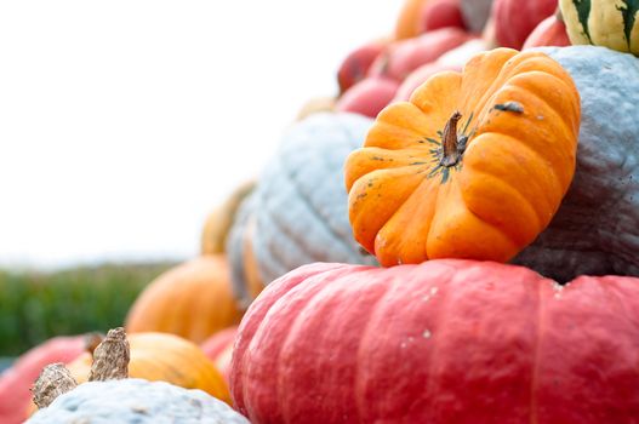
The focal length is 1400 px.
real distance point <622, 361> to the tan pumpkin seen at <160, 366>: 60 cm.
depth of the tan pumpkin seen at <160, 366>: 161 cm.
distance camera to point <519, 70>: 133 cm.
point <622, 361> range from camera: 120 cm.
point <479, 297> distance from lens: 122 cm.
